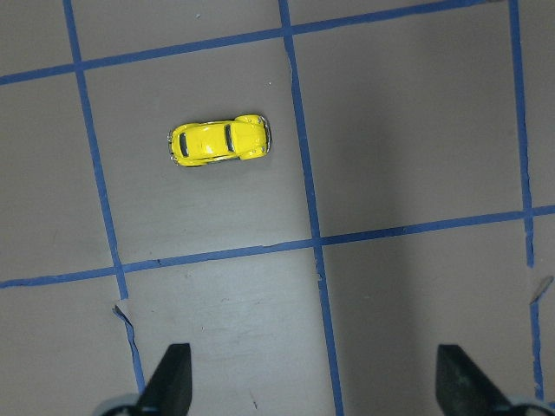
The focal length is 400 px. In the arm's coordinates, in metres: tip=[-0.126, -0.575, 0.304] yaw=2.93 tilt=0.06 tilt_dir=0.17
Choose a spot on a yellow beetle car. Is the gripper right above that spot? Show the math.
Yellow beetle car: pixel (244, 138)
Going straight down, the gripper lands at: (304, 224)
Gap right in the picture ≈ -0.065 m
Gap up in the picture ≈ 0.099 m
Picture right, in the arm's axes = (cos(yaw), sin(yaw)) = (cos(2.93), sin(2.93)) = (-0.978, 0.210)
Picture up, in the arm's axes = (-sin(yaw), cos(yaw)) = (-0.210, -0.978)
Move = gap right × picture right + gap up × picture up = -0.065 × (-0.978, 0.210) + 0.099 × (-0.210, -0.978) = (0.043, -0.110) m
New position = tip + move = (-0.126, -0.575) + (0.043, -0.110) = (-0.083, -0.685) m
Distance to move = √(0.043² + (-0.110)²) = 0.118 m
Lined up (within 0.02 m)? 0.118 ≥ 0.02, so no
